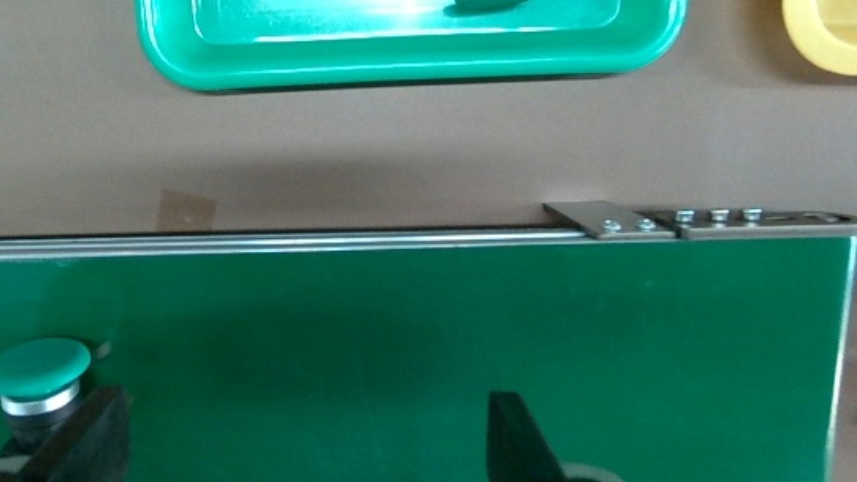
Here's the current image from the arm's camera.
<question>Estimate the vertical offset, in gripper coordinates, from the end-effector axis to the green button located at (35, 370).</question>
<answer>down by 2.6 cm</answer>
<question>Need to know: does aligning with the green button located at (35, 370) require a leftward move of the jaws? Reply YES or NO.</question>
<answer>YES</answer>
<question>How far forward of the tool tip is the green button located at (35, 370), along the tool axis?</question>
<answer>8.2 cm</answer>
